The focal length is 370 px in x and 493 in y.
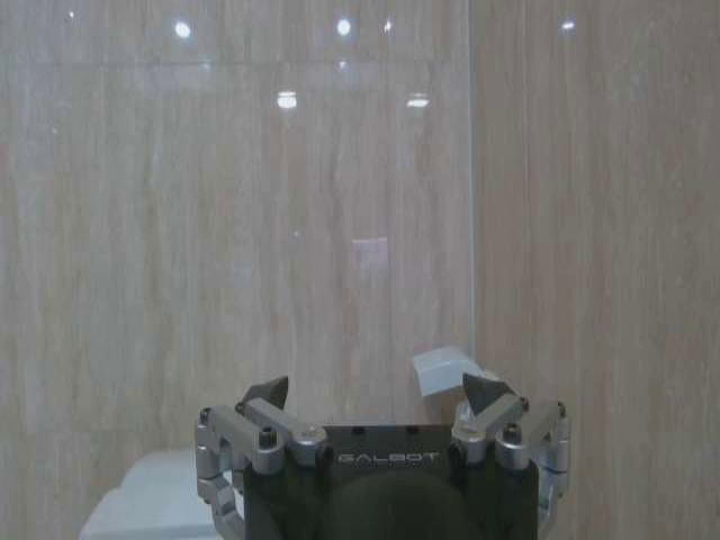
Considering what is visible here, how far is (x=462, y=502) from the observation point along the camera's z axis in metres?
0.103

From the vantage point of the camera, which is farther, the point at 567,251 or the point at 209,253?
the point at 209,253

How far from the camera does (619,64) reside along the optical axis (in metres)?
0.373

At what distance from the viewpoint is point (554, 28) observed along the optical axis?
487 mm

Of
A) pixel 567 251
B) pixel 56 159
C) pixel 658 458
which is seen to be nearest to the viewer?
pixel 658 458

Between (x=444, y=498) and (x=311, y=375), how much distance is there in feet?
2.432

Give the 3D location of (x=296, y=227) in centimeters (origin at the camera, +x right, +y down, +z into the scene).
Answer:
(-15.3, -7.9, 81.7)

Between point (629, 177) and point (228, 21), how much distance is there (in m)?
0.806

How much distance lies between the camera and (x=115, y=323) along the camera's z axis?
2.595 ft

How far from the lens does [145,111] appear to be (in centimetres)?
79.7

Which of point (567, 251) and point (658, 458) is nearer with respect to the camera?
point (658, 458)

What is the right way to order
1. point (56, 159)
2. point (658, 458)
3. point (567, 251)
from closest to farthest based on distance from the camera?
1. point (658, 458)
2. point (567, 251)
3. point (56, 159)

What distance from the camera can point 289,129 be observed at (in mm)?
815

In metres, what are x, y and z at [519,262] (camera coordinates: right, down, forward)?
(0.263, -0.014, 0.610)

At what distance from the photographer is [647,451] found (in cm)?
34.9

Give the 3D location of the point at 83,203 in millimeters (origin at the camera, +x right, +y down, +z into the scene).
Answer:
(-622, -118, 789)

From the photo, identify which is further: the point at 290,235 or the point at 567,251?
the point at 290,235

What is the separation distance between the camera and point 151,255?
0.796 m

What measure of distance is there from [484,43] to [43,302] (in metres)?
1.040

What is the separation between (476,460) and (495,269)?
63.3cm

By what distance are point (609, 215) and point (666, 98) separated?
0.334 ft

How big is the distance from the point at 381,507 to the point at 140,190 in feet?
2.891

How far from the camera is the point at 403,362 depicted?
83.6 cm
